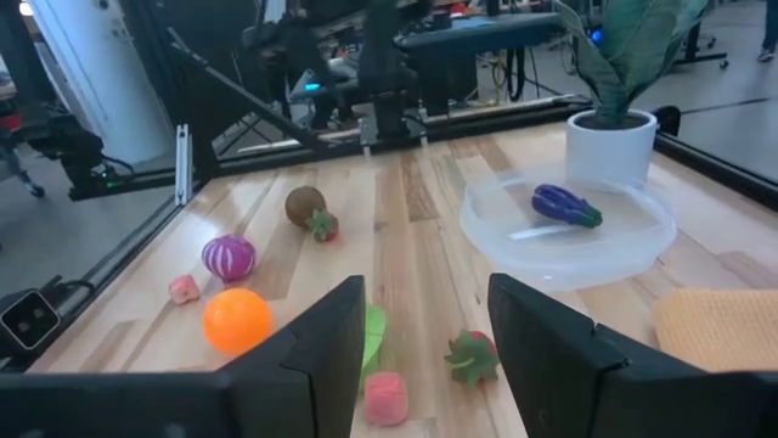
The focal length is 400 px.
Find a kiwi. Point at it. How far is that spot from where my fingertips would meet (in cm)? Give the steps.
Where the fingertips would meet: at (429, 289), depth ≈ 10.9 cm
Kiwi: at (306, 201), depth ≈ 49.3 cm
Forward = object depth - fingertip depth = 49.3 - 10.9 = 38.4 cm
Right of the fingertips ≈ -11.5 cm
Down from the fingertips ≈ -4.5 cm
Total distance = sqrt(forward^2 + right^2 + down^2) = sqrt(38.4^2 + (-11.5)^2 + (-4.5)^2) = 40.3 cm
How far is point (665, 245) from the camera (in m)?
0.304
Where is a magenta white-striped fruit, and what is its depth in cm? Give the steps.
Pixel: (227, 251)
Edge pixels: (209, 242), (249, 271)
Apparent span = sqrt((249 - 209)^2 + (271 - 242)^2) = 49 px
True span ≈ 5.1 cm
Distance = focal length * true span / apparent span = 400 * 5.1 / 49 = 41.6 cm
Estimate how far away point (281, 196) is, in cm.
62.1
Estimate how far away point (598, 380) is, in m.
0.059
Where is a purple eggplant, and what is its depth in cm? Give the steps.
Pixel: (557, 205)
Edge pixels: (533, 195), (602, 218)
Apparent span = sqrt((602 - 533)^2 + (218 - 195)^2) = 73 px
True span ≈ 7.1 cm
Distance = focal length * true span / apparent span = 400 * 7.1 / 73 = 38.9 cm
